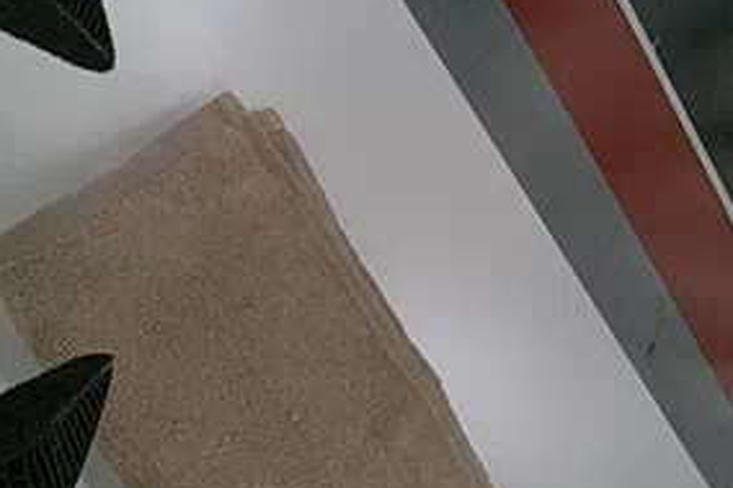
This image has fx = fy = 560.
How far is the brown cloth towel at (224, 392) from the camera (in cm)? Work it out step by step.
Real span ≈ 17.4 cm
Endpoints: (111, 460), (384, 298)
Span in the image = √((384 - 111)² + (460 - 298)²) = 317 px
Depth = focal length × real span / span in the image = 560 × 17.4 / 317 = 30.7 cm
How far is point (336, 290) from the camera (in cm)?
33.2
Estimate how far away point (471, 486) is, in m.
0.361
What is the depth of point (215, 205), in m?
0.297
